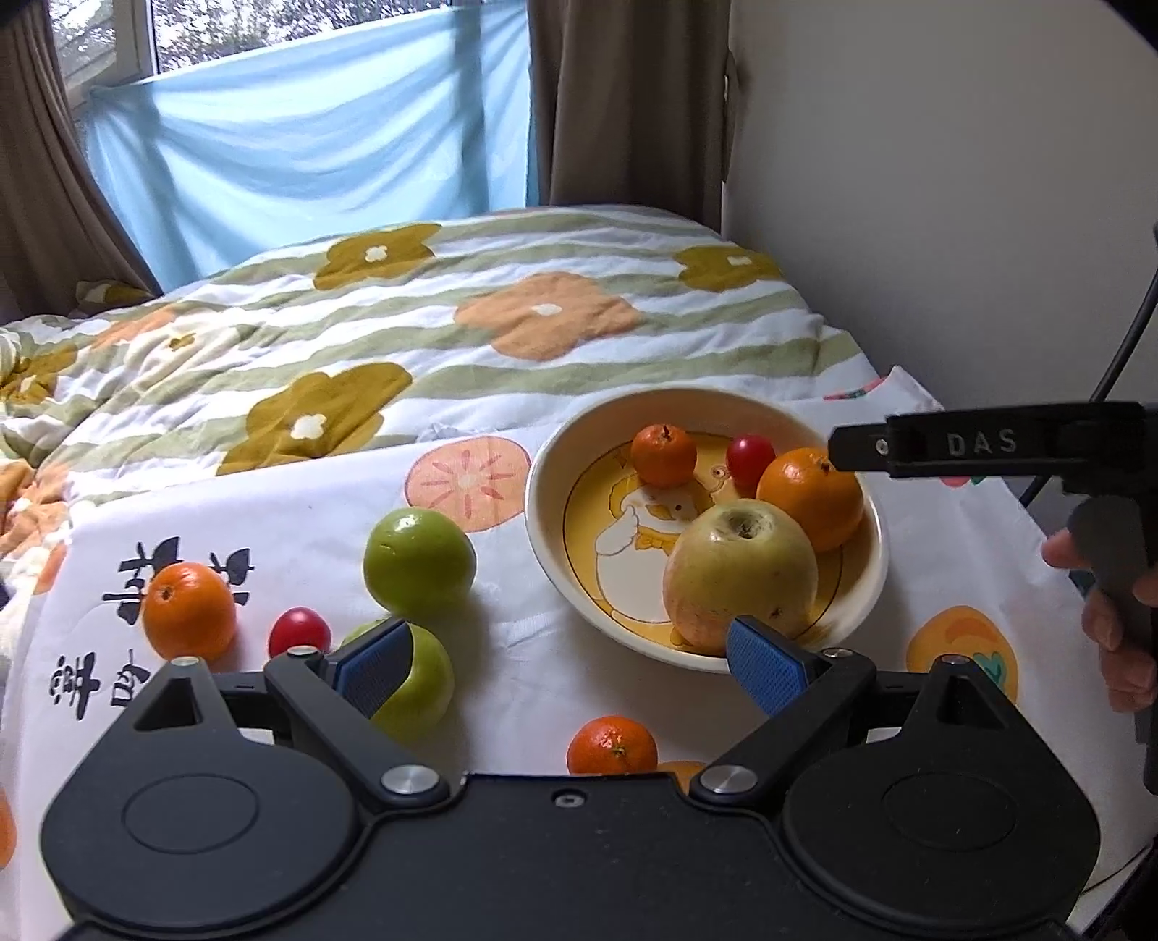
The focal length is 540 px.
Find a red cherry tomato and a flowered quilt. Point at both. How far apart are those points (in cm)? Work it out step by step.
Red cherry tomato: pixel (749, 455), depth ≈ 31.0 cm
Flowered quilt: pixel (506, 310), depth ≈ 83.7 cm
Offset in the image plane ≈ 35.3 cm
Depth offset = 83.7 − 31.0 = 52.7 cm
Distance = √(offset in the image plane² + depth offset²) = √(35.3² + 52.7²) = 63.4 cm
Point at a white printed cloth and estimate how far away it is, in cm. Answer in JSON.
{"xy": [289, 507], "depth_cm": 31.9}
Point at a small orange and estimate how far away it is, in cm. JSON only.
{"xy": [612, 745], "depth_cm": 19.7}
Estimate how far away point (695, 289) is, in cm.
89.9
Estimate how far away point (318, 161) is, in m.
1.15
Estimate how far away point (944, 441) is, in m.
0.14
